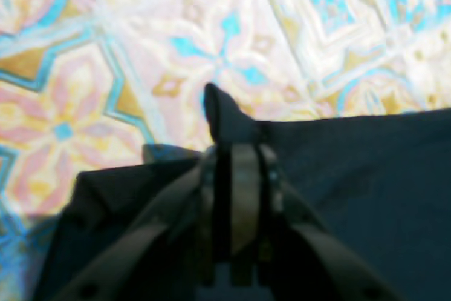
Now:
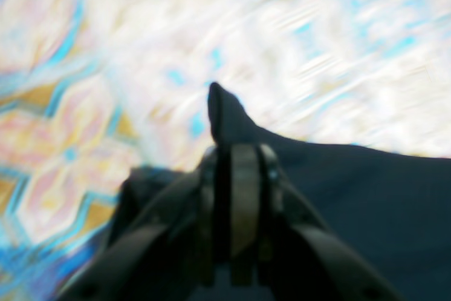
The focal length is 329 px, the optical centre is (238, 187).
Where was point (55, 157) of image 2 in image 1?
[46, 133]
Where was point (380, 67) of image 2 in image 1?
[416, 39]
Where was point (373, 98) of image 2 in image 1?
[409, 73]
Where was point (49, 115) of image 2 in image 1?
[38, 86]
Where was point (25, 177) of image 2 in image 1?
[11, 155]
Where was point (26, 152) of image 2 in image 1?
[12, 128]
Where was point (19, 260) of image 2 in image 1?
[6, 248]
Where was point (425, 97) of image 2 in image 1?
out of view
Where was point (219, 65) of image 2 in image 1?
[235, 33]
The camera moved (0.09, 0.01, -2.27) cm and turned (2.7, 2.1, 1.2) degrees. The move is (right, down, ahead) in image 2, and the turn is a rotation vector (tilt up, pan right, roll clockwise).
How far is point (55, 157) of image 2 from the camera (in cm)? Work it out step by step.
Same point in image 1: (46, 133)
Lens distortion: small
Without the rotation = (46, 133) rotated by (-2.7, -2.1, -1.2) degrees = (30, 152)
Disparity in x = 30 − 55 = -25 px
Pixels from centre = 30 − 238 = -208 px
Depth = (focal length × move right − pixels from centre × move ahead) ÷ disparity = (329 × 0.09 − (-208) × (-2.27)) ÷ (-25) = (29.61 − 472.16) ÷ (-25) = -442.55 ÷ (-25) = 17.7 cm
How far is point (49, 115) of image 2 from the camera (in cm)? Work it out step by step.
Same point in image 1: (38, 86)
Lens distortion: small
Without the rotation = (38, 86) rotated by (-2.7, -2.1, -1.2) degrees = (22, 105)
Disparity in x = 22 − 49 = -27 px
Pixels from centre = 22 − 238 = -216 px
Depth = (focal length × move right − pixels from centre × move ahead) ÷ disparity = (329 × 0.09 − (-216) × (-2.27)) ÷ (-27) = (29.61 − 490.32) ÷ (-27) = -460.71 ÷ (-27) = 17.1 cm
